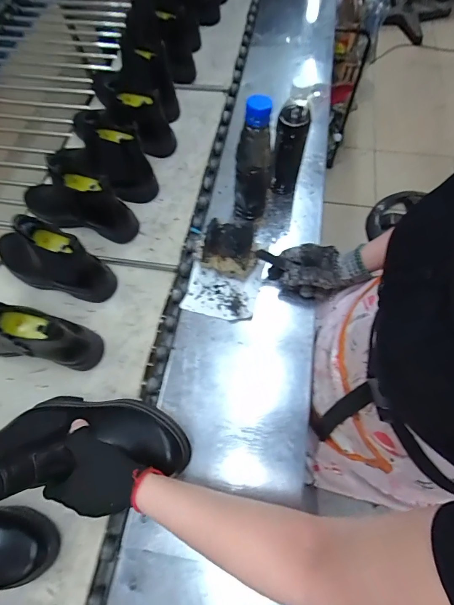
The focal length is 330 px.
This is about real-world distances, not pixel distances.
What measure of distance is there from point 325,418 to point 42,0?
5.156ft

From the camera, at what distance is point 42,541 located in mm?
444

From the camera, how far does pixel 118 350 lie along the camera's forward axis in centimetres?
58.2

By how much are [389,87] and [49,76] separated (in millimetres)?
1678

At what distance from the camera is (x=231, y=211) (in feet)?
2.22

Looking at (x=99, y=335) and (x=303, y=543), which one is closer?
(x=303, y=543)

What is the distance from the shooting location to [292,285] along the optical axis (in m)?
0.56

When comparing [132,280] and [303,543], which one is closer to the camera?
[303,543]

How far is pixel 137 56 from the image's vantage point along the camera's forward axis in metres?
0.72

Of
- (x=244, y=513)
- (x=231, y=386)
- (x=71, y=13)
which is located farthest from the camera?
(x=71, y=13)

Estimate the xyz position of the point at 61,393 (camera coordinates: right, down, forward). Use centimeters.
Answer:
(-27.7, 15.2, 55.3)

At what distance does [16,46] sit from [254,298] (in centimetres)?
112.1

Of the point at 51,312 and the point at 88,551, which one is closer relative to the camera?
the point at 88,551

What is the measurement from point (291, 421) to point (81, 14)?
54.79 inches

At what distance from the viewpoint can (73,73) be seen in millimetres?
923

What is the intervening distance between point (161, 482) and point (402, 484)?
277 millimetres

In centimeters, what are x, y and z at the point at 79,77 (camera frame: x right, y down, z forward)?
(-41.0, -62.6, 91.8)

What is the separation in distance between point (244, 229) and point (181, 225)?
191mm

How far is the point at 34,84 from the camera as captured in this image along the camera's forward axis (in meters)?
0.92

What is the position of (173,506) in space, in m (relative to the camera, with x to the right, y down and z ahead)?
(-0.055, 0.211, 0.342)

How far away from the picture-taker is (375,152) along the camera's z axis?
1744 millimetres

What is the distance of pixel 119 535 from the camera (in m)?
0.47

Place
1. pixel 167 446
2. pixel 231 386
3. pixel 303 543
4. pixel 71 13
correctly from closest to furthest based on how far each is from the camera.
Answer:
pixel 303 543 < pixel 167 446 < pixel 231 386 < pixel 71 13
